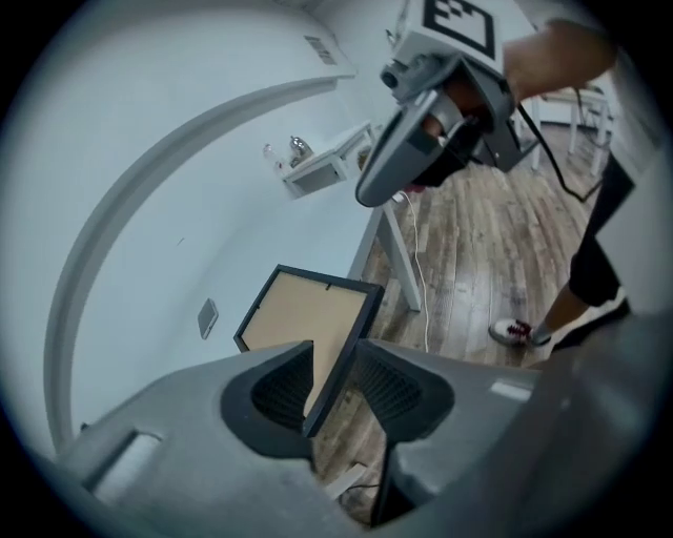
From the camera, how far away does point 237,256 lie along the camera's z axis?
20.18 inches

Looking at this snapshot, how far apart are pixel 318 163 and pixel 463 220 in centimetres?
106.7

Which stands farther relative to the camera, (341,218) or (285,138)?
(285,138)

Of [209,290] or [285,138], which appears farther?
[285,138]

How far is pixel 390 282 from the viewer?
3.134 ft

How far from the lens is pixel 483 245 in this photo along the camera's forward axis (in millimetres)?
739

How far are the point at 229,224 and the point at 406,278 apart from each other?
1.103m

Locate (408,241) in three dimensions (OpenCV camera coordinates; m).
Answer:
(0.511, -0.178, 1.064)

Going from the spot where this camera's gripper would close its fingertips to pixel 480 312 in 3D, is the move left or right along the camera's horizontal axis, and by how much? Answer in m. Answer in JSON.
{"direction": "right", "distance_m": 0.668}

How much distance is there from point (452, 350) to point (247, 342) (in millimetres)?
790

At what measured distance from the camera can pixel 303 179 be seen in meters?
1.297

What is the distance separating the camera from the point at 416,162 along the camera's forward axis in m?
0.081

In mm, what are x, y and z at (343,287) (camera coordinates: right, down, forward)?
(8, 24, 175)

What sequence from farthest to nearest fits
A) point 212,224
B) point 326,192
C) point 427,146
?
point 212,224
point 326,192
point 427,146

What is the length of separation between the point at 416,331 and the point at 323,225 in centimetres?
71.4

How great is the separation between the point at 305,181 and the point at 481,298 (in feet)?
5.044

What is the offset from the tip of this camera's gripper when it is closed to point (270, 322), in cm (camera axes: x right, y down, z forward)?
(-10.1, 2.6, 9.8)

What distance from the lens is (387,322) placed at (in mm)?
817

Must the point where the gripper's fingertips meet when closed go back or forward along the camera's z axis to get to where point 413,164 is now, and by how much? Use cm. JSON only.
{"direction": "back", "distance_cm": 2.7}

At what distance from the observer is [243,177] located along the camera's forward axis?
95.8 centimetres

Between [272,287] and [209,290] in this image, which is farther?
[209,290]

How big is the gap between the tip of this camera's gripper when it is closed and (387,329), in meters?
0.787

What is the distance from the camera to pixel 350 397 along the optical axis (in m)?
0.664

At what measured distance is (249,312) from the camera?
23.7 cm

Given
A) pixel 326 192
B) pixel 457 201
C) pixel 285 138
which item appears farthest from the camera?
pixel 285 138

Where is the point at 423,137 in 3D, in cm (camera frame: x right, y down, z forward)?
(5.0, -7.4, 6.9)

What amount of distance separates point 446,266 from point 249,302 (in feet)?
3.150
